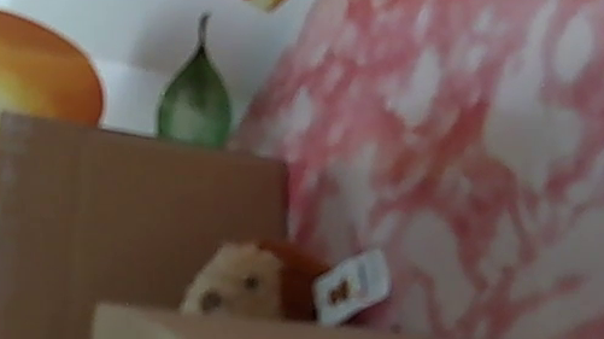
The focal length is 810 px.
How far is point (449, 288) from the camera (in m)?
0.393
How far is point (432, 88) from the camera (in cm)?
43.0
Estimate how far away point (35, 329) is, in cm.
53.7
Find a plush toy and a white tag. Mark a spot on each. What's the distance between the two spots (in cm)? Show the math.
Plush toy: at (252, 278), depth ≈ 46.4 cm
White tag: at (353, 286), depth ≈ 48.1 cm
Offset across the image ≈ 6.2 cm
Depth offset = 48.1 − 46.4 = 1.7 cm
Distance = √(offset across the image² + depth offset²) = √(6.2² + 1.7²) = 6.4 cm
